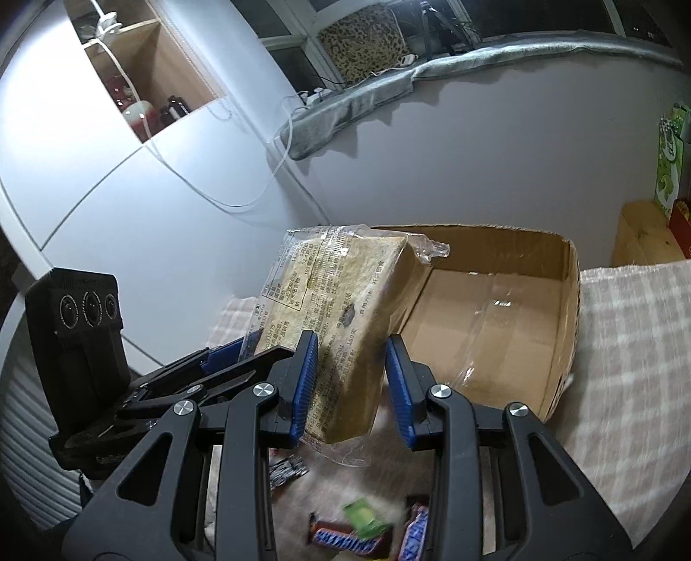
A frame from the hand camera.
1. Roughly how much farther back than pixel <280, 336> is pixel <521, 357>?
51 millimeters
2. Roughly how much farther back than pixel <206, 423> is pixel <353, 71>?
899 millimeters
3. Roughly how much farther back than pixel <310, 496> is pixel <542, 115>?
195 millimeters
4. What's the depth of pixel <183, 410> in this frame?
60 millimeters
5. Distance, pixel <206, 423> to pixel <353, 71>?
1319 millimeters
